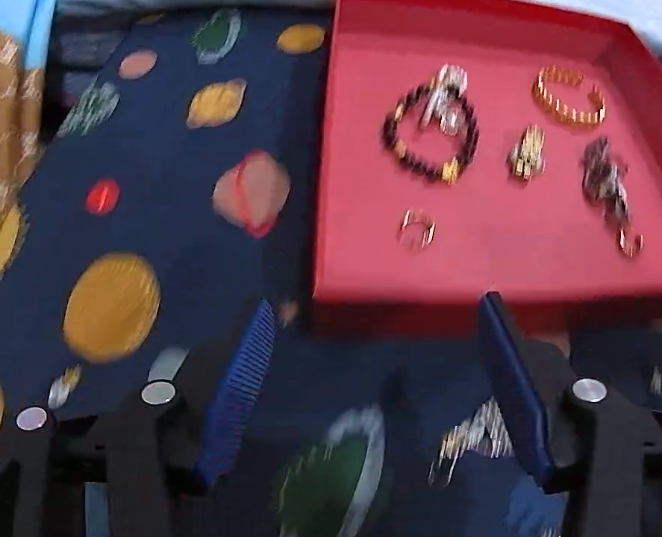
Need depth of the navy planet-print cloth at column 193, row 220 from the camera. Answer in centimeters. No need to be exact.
Approx. 23 centimetres
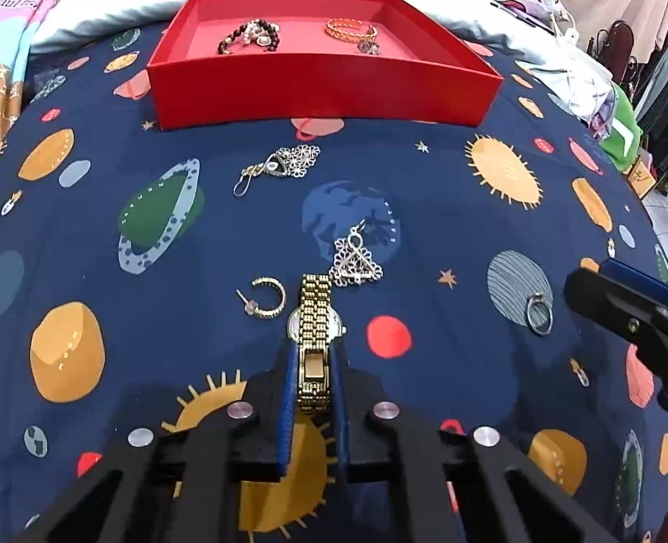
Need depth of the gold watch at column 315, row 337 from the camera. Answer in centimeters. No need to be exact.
Approx. 13 centimetres
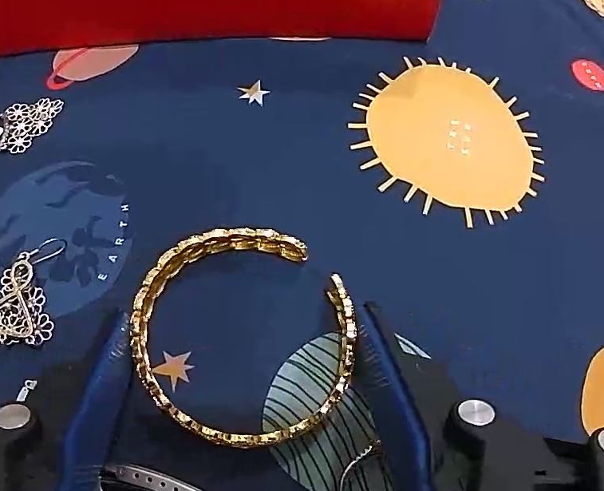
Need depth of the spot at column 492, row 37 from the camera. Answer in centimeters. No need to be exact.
Approx. 19 centimetres
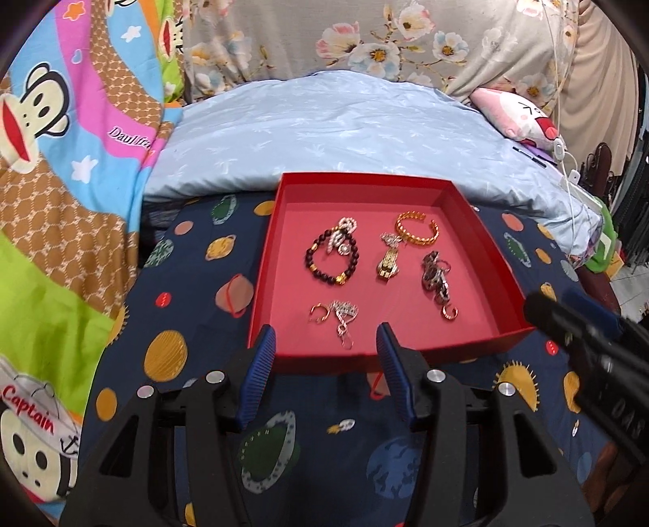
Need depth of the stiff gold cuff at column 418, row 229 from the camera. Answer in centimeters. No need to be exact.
Approx. 31 centimetres
